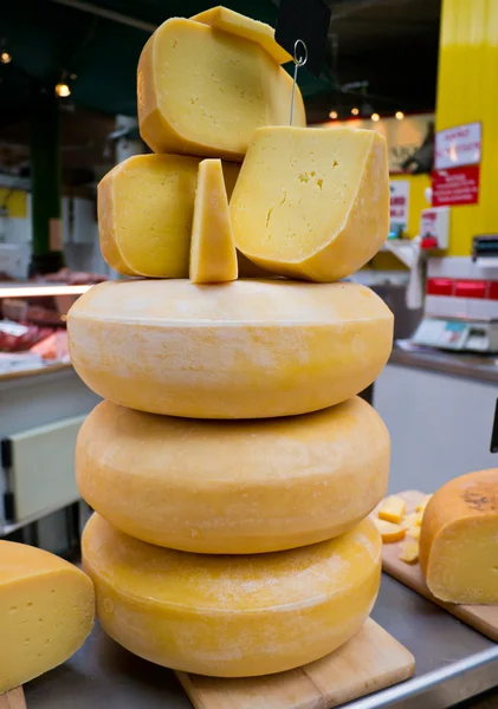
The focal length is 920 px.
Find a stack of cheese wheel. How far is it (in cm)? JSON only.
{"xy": [234, 368], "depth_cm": 97.4}
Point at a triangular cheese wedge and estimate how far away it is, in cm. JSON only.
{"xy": [212, 228], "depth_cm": 96.8}
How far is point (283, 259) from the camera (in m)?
1.042
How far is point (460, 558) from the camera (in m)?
1.207
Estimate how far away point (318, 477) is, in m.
1.012
